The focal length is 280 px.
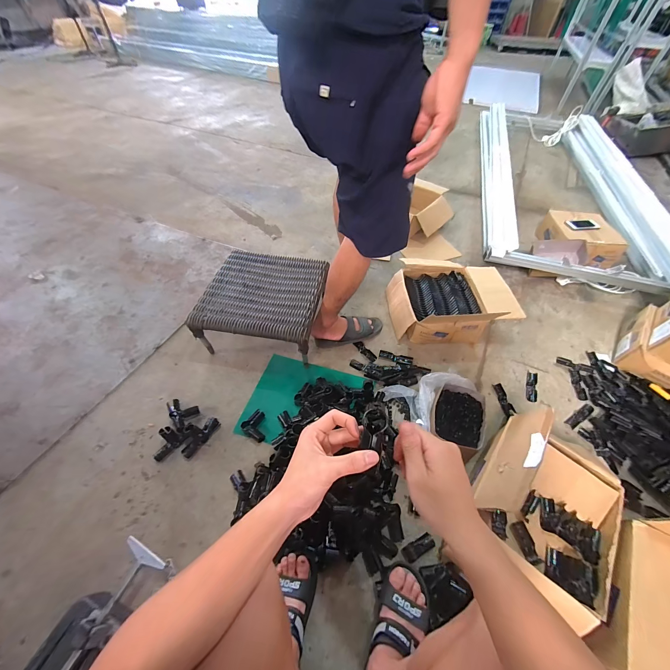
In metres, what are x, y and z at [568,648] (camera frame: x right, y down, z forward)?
(0.214, 0.288, 0.259)

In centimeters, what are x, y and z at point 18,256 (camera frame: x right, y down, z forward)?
(-156.9, -39.1, 139.9)

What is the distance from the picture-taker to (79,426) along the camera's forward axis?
88.6cm

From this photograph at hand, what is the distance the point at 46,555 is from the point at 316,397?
760 mm

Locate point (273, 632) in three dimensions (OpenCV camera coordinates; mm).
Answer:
(-75, 362, 343)

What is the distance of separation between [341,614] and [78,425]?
0.930 metres

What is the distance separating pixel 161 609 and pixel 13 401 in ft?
3.531

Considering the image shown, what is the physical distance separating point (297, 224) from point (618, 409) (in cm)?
162.2

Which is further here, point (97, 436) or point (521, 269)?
point (521, 269)

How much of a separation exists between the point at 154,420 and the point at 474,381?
110.0 cm

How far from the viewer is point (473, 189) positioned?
193.5 cm

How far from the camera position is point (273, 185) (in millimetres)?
1978

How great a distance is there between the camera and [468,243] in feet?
5.121

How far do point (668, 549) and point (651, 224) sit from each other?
151.4cm

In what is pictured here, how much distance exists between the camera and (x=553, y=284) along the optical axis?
4.438 feet

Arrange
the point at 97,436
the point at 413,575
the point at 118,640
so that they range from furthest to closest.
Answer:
the point at 97,436, the point at 413,575, the point at 118,640

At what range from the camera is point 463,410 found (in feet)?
2.983

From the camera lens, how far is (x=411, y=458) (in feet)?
1.078

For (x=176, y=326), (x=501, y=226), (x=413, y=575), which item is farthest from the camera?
(x=501, y=226)

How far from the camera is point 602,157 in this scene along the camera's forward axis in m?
1.931

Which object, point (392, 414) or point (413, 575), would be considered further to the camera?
point (392, 414)

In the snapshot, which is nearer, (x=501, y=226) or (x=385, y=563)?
(x=385, y=563)

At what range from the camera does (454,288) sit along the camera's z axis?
1.202m
